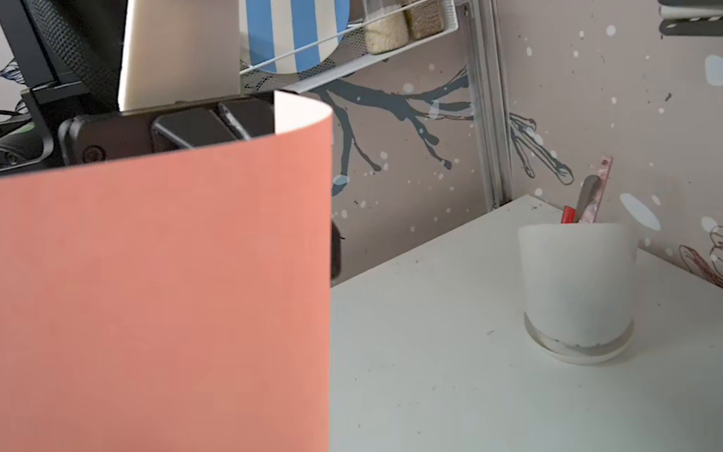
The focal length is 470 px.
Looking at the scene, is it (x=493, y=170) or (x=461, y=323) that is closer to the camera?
(x=461, y=323)

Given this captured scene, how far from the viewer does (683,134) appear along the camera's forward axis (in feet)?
2.039

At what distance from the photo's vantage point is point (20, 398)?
0.263ft

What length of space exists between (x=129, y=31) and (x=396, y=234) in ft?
2.525

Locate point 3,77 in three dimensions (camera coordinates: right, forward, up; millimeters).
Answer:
(-478, 577, 185)

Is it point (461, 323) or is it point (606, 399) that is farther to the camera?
point (461, 323)

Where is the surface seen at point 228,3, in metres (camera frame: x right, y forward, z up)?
(-0.052, 0.177, 0.080)

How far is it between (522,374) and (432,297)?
0.180m

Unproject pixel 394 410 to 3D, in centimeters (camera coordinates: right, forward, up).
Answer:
(3.6, 57.4, -20.4)

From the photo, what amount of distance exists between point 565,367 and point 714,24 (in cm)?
34.9

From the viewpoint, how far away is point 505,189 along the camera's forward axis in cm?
94.8

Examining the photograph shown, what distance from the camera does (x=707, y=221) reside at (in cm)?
63.7

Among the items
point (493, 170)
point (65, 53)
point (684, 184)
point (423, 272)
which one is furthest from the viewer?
point (493, 170)

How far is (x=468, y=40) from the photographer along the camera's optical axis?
833 millimetres

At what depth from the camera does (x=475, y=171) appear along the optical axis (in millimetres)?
940

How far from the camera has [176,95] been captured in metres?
0.185

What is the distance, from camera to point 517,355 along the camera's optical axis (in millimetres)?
607

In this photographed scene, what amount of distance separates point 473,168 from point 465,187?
1.44 inches

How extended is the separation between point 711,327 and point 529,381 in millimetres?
206

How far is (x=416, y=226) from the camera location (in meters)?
0.928

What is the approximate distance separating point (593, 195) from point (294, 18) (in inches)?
17.47

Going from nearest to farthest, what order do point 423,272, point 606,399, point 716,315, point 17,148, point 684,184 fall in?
point 17,148, point 606,399, point 716,315, point 684,184, point 423,272
